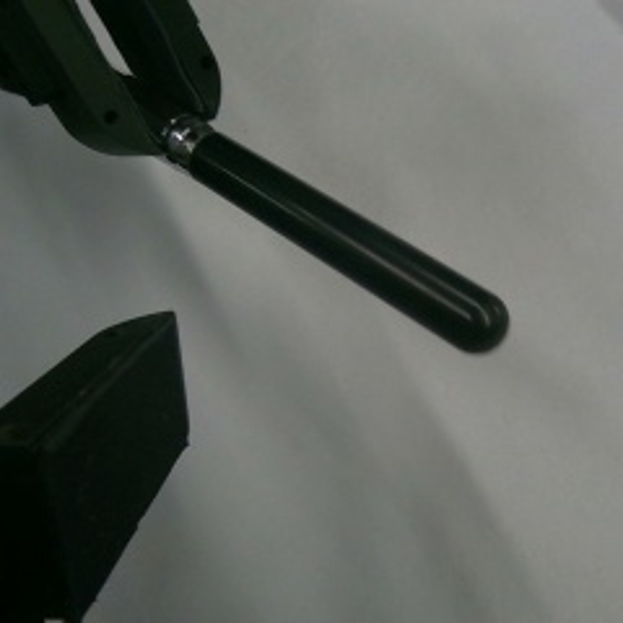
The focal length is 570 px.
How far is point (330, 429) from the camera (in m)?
0.173
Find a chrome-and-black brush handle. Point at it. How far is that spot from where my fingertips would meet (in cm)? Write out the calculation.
Where the fingertips would meet: pixel (427, 344), depth ~ 11.2 cm
Chrome-and-black brush handle: pixel (419, 286), depth ~ 10.3 cm
Ahead = object depth - fingertip depth = 10.3 - 11.2 = -0.9 cm
Right of the fingertips ~ -0.2 cm
Down from the fingertips ~ -1.1 cm
Distance = sqrt(ahead**2 + right**2 + down**2) = sqrt((-0.9)**2 + (-0.2)**2 + (-1.1)**2) = 1.4 cm
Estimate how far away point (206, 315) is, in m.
0.183
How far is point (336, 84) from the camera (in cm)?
21.9
